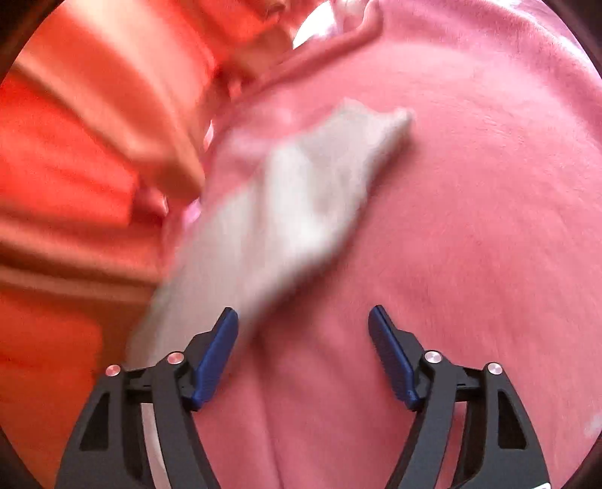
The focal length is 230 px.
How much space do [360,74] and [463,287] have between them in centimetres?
22.9

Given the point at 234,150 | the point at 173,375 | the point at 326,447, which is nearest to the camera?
the point at 173,375

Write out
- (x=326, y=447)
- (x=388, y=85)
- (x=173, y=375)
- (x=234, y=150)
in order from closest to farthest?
(x=173, y=375)
(x=326, y=447)
(x=388, y=85)
(x=234, y=150)

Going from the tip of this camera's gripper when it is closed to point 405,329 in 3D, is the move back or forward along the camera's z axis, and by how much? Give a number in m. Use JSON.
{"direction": "back", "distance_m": 0.038}

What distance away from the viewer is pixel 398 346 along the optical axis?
0.077m

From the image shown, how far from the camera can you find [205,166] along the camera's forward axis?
0.319 metres

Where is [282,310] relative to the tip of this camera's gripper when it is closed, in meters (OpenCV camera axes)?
(-0.012, 0.002, 0.013)

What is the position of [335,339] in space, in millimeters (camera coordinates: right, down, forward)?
(19, 47, 112)

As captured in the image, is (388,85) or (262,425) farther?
(388,85)

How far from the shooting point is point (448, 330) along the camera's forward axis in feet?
0.257

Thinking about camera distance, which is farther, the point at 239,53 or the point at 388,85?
the point at 239,53

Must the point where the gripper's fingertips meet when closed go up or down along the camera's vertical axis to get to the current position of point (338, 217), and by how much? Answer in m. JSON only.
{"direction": "up", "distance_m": 0.054}

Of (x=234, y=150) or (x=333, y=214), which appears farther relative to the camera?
(x=234, y=150)

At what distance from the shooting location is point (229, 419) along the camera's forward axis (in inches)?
5.43

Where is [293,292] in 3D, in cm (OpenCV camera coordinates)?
(-0.4, 2.7, 14.2)

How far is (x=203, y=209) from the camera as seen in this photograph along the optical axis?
0.891 feet

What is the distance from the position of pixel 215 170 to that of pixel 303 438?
0.318 m

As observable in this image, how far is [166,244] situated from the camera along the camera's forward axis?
11.24 inches

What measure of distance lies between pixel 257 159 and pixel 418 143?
17.0 centimetres

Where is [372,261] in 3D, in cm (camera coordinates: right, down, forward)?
(3.7, 0.7, 11.5)

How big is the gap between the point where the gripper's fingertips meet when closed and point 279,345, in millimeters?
26

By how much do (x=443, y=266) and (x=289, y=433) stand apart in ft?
0.405

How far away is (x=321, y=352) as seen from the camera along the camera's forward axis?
0.117 metres

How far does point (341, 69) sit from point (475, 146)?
0.208 m

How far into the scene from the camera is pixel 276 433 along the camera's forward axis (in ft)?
0.360

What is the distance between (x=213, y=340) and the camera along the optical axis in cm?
8.6

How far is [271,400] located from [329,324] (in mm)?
63
